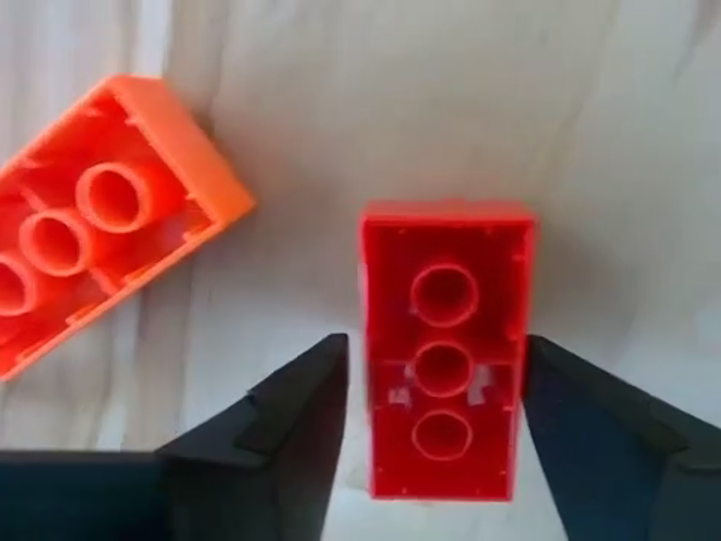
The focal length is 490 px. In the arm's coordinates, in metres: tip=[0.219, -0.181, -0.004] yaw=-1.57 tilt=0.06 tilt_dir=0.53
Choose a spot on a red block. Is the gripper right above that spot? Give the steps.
Red block: at (446, 346)
Spot straight below the gripper: (442, 359)
Error right in the image ~ 0.000 m
Error up in the image ~ 0.010 m
Image right, in the arm's axes = (cos(yaw), sin(yaw)) = (cos(-1.57), sin(-1.57)) = (0.001, -1.000)
Image up, in the arm's axes = (-sin(yaw), cos(yaw)) = (1.000, 0.001)
Move = error right * image right + error up * image up = 0.000 * (0.001, -1.000) + 0.010 * (1.000, 0.001) = (0.010, 0.000) m
Target = tip + move = (0.219, -0.181) + (0.010, 0.000) = (0.229, -0.181) m
Distance to move = sqrt(0.010**2 + 0.000**2) = 0.010 m
Lined up (within 0.02 m)? 0.010 < 0.02, so yes
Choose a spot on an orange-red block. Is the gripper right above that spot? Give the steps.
Orange-red block: at (71, 226)
Spot straight below the gripper: (442, 359)
Error right in the image ~ -0.073 m
Error up in the image ~ 0.032 m
Image right, in the arm's axes = (cos(yaw), sin(yaw)) = (cos(-1.57), sin(-1.57)) = (0.001, -1.000)
Image up, in the arm's axes = (-sin(yaw), cos(yaw)) = (1.000, 0.001)
Move = error right * image right + error up * image up = -0.073 * (0.001, -1.000) + 0.032 * (1.000, 0.001) = (0.032, 0.073) m
Target = tip + move = (0.219, -0.181) + (0.032, 0.073) = (0.251, -0.108) m
Distance to move = sqrt(0.032**2 + 0.073**2) = 0.080 m
Lined up (within 0.02 m)? 0.080 >= 0.02, so no
